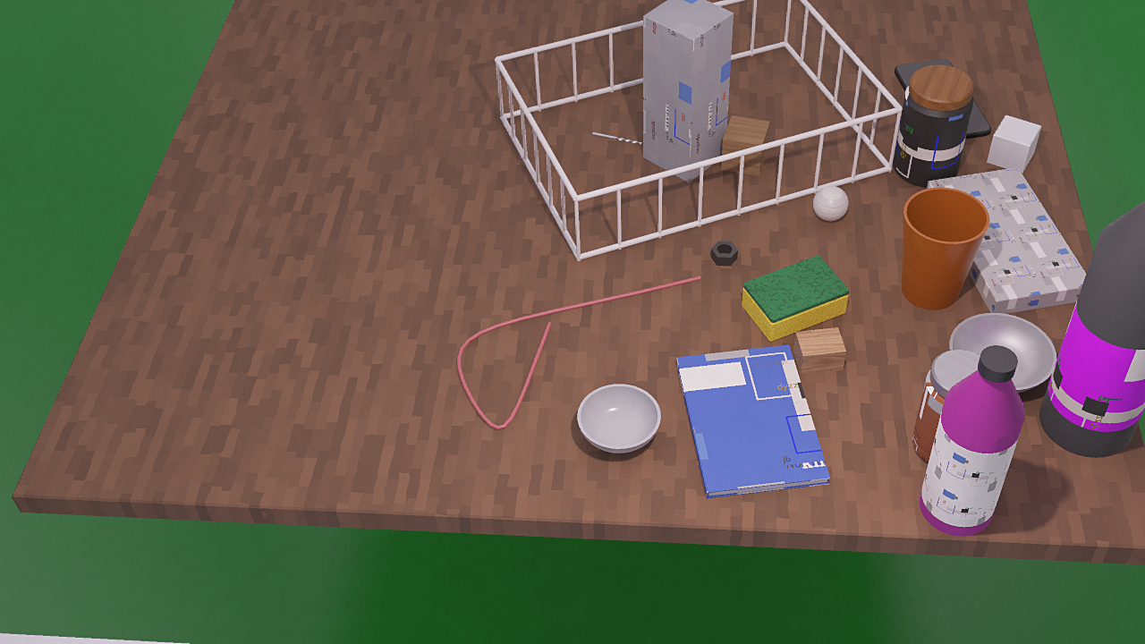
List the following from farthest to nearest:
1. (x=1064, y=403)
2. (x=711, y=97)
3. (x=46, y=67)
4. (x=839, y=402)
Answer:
(x=46, y=67) → (x=711, y=97) → (x=839, y=402) → (x=1064, y=403)

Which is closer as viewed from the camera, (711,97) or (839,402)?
(839,402)

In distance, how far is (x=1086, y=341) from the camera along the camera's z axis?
1.19 m

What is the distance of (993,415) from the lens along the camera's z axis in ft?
3.65

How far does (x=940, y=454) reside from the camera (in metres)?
1.17

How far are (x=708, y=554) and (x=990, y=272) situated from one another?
73.3 centimetres

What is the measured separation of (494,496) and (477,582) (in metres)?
0.73

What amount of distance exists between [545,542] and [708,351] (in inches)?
28.08

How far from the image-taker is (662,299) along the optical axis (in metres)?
1.45

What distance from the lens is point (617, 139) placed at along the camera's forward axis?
163.4 centimetres

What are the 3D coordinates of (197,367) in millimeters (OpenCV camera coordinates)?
(-396, 48, 1406)

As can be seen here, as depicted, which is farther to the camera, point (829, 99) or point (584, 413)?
point (829, 99)

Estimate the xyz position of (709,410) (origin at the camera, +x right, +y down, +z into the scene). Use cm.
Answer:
(13.7, 8.9, 132.5)

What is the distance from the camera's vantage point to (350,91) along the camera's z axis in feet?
5.66

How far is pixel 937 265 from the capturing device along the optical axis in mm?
1361

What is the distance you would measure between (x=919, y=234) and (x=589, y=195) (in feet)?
1.13

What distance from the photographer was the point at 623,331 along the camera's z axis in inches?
55.79
